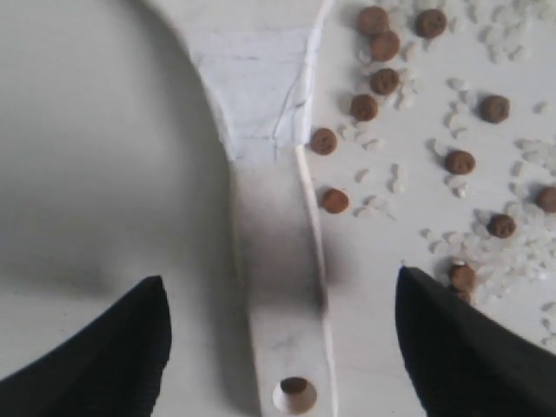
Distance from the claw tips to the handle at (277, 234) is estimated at 2cm.
